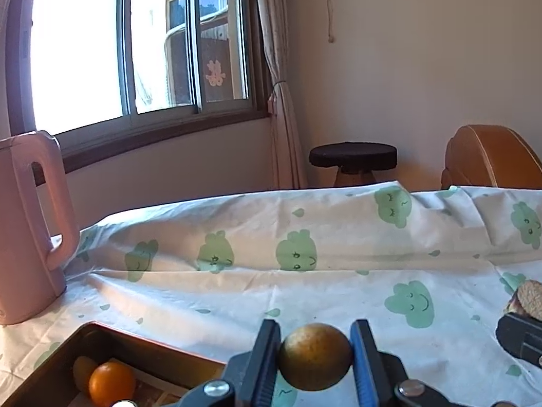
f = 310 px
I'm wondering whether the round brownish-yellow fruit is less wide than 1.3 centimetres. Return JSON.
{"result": false}

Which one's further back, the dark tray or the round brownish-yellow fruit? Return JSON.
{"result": "dark tray"}

